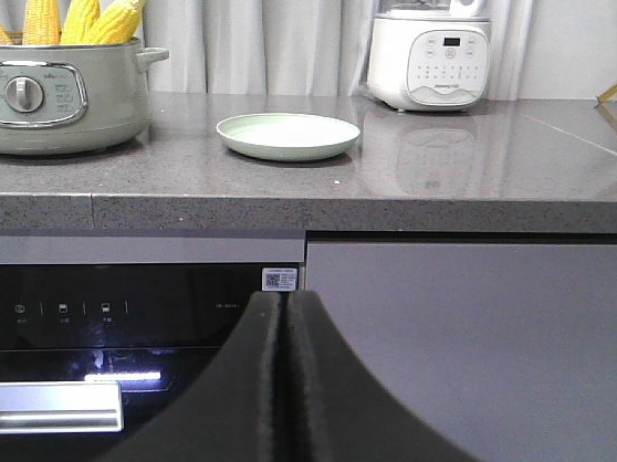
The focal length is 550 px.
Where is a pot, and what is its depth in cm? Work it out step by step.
Pixel: (22, 101)
Edge pixels: (49, 154), (50, 46)
Span in pixels = √((50 - 49)² + (154 - 46)²) = 108 px
Actual span ≈ 12.4 cm
Distance from the camera = focal length · actual span / span in pixels = 550 · 12.4 / 108 = 63.1 cm
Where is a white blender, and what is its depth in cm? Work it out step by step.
Pixel: (430, 49)
Edge pixels: (374, 26), (489, 29)
Span in pixels = √((489 - 374)² + (29 - 26)²) = 115 px
Actual span ≈ 20.5 cm
Distance from the camera = focal length · actual span / span in pixels = 550 · 20.5 / 115 = 98.0 cm
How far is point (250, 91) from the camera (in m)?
1.164
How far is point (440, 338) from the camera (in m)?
0.664
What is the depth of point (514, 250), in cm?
62.6
